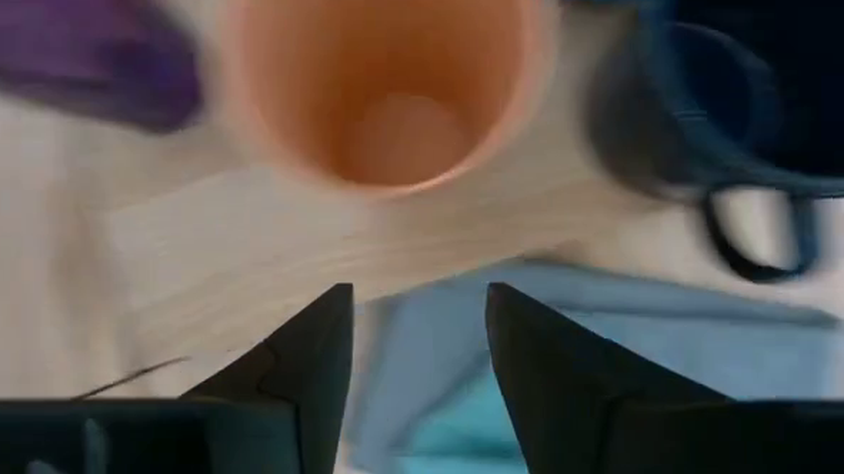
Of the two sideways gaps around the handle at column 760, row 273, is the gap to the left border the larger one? Yes
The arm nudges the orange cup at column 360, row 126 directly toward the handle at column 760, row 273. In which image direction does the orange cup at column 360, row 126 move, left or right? Right
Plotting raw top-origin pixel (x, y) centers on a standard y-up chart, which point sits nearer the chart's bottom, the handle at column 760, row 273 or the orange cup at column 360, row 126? The orange cup
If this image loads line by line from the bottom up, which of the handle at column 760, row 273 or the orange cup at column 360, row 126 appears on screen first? The handle
